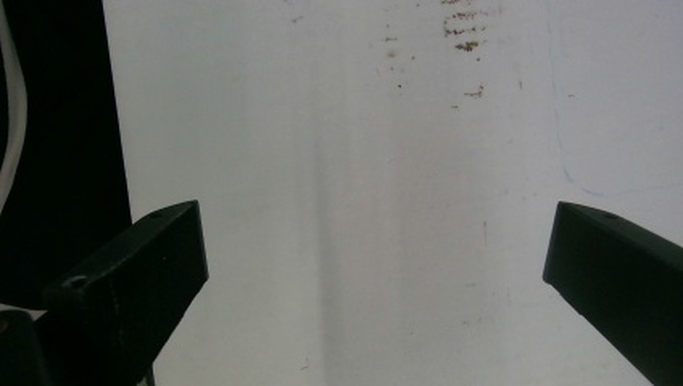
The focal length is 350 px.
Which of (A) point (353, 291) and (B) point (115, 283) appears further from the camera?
(A) point (353, 291)

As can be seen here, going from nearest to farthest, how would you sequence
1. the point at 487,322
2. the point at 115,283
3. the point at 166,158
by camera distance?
the point at 115,283, the point at 166,158, the point at 487,322

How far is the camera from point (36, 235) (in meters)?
0.251

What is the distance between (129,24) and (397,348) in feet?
0.924

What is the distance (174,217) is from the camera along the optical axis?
0.083 meters

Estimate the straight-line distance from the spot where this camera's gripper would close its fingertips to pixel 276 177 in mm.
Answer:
135

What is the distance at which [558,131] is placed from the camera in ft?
0.822

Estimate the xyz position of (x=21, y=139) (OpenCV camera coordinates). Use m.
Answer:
(-0.236, -0.040, 0.257)

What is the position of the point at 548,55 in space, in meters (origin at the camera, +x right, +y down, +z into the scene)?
(0.148, -0.098, 0.248)

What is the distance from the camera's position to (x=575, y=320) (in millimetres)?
256

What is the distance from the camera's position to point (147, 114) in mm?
228

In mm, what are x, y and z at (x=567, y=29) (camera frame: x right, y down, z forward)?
(162, -117, 249)

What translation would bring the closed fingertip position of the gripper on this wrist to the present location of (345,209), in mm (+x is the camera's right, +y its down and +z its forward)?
(-6, 5, 127)

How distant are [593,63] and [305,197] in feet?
0.750

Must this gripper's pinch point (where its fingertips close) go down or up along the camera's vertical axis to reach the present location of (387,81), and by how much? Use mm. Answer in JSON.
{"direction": "up", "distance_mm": 83}

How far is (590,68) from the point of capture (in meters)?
0.251

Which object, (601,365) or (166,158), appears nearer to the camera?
(166,158)

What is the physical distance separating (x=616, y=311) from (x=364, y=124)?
184 millimetres

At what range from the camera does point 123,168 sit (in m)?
0.233

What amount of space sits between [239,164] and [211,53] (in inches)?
2.96

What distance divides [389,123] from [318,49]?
0.069 metres

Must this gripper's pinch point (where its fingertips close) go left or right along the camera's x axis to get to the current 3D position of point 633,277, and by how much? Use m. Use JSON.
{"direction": "right", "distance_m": 0.051}

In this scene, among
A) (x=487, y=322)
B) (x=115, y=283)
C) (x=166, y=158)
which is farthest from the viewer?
(x=487, y=322)

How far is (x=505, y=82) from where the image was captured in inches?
9.68

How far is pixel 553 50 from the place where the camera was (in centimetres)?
24.8

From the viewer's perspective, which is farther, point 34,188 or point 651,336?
point 34,188

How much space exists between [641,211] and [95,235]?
0.401m
